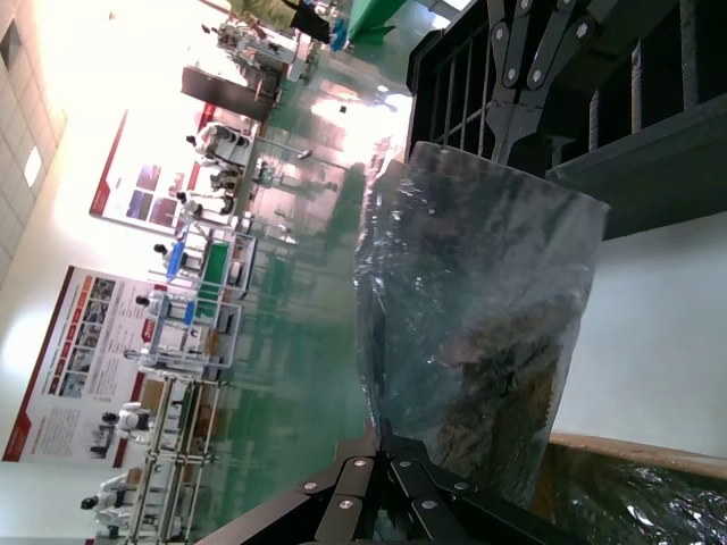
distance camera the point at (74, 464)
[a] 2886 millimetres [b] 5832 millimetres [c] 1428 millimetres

b

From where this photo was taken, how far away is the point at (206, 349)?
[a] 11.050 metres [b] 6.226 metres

b

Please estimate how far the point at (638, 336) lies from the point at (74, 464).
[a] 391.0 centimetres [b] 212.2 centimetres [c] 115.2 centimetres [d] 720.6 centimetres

d

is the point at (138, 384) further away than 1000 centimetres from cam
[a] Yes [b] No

b

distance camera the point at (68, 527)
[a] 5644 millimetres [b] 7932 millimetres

a

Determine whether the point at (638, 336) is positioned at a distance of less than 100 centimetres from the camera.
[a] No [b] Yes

b

